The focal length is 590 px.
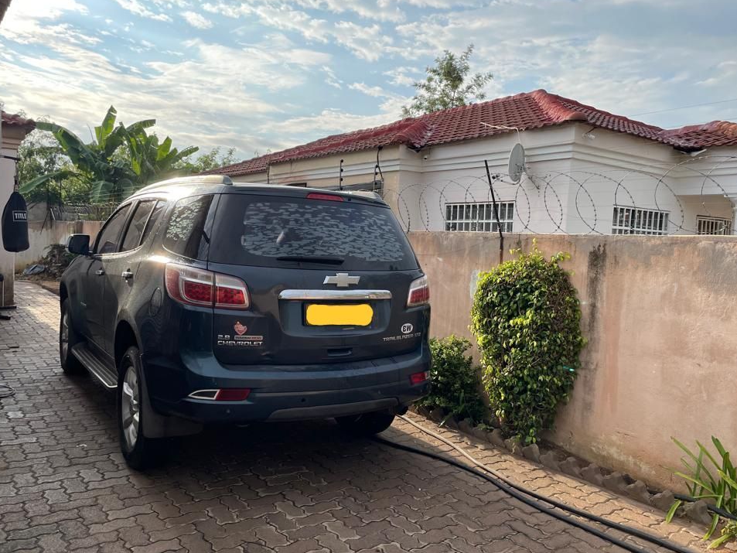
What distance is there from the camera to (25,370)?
644 centimetres

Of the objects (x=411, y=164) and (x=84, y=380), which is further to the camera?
(x=411, y=164)

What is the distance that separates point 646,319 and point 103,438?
4034 mm

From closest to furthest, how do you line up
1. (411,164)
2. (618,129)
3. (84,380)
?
1. (84,380)
2. (618,129)
3. (411,164)

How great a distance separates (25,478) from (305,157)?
385 inches

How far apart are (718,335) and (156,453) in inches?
140

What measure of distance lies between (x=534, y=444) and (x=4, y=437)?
13.1 ft

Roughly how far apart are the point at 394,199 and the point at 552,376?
22.7 ft

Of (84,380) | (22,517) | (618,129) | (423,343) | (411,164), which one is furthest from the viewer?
(411,164)

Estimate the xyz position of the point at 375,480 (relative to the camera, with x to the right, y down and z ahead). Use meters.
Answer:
(0.05, 1.36, 3.92)

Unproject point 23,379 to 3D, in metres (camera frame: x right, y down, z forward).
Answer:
(-3.52, 1.05, 6.04)

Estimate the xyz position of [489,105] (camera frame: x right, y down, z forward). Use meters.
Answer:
(2.54, -3.57, 12.36)

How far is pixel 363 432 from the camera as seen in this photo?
4658 millimetres

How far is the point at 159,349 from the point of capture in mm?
3369

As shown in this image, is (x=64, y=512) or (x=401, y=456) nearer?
(x=64, y=512)

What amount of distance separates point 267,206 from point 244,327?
2.53 ft

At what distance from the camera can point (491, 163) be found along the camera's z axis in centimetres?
995

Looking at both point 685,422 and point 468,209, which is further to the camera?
point 468,209

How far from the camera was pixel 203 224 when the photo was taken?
3431 millimetres

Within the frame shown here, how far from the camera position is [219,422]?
3206 millimetres

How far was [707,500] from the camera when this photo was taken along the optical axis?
3538 mm

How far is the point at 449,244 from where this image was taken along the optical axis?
579cm

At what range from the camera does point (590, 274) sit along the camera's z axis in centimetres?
439
